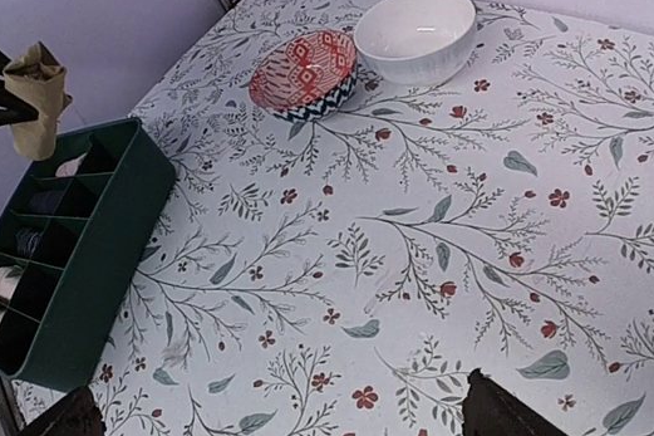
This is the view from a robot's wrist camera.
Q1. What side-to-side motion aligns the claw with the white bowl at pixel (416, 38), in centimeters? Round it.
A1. right: 14

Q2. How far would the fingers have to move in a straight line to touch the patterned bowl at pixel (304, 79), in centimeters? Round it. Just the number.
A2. 41

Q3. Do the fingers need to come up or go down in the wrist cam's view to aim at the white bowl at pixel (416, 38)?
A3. up

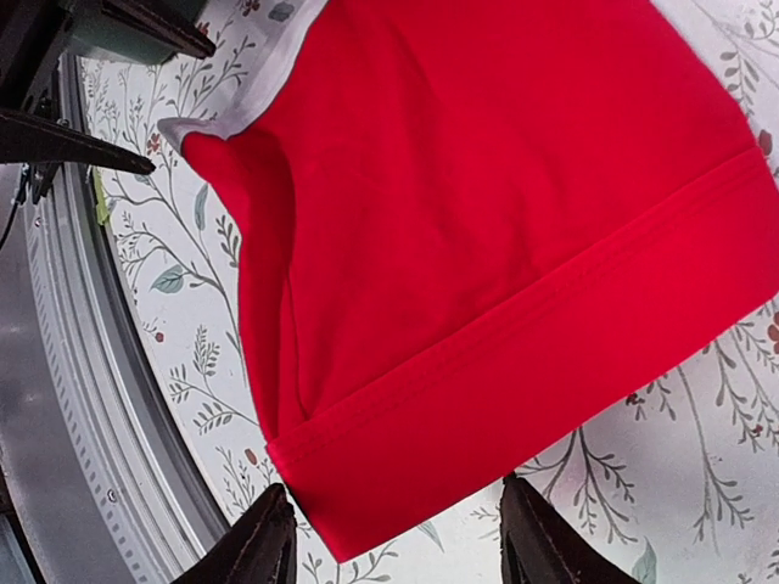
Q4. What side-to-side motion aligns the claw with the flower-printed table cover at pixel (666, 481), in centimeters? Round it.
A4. right: 9

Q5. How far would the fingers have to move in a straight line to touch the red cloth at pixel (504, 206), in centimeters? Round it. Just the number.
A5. 9

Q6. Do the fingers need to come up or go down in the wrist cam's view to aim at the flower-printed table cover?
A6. down

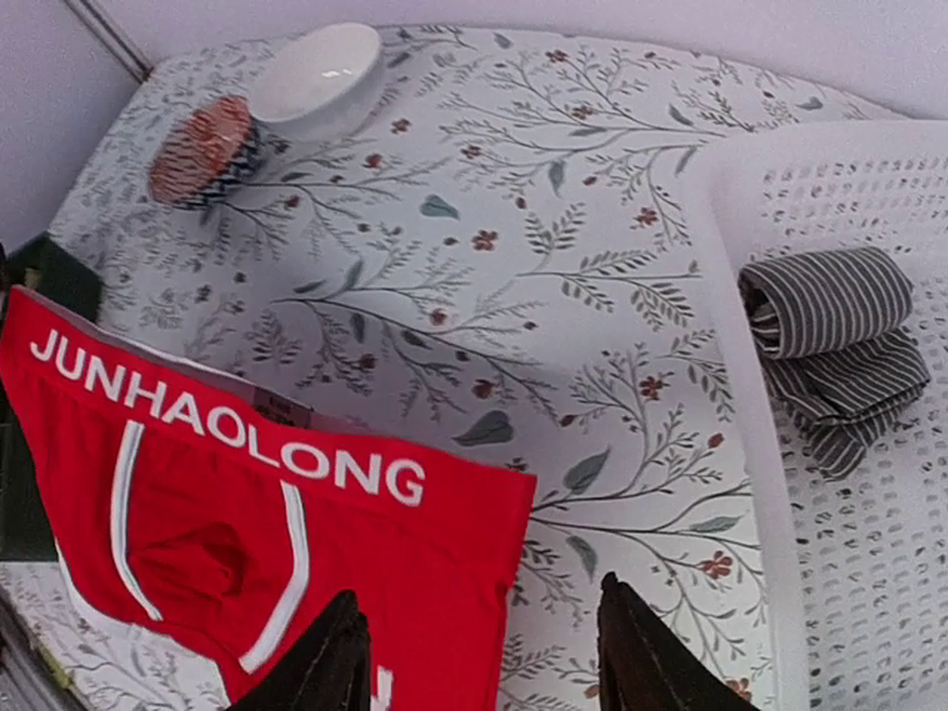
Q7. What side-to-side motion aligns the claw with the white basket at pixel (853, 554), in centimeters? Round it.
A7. right: 20

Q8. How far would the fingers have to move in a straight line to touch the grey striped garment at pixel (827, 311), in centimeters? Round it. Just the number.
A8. 22

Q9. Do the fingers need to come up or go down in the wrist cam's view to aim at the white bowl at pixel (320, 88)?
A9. up

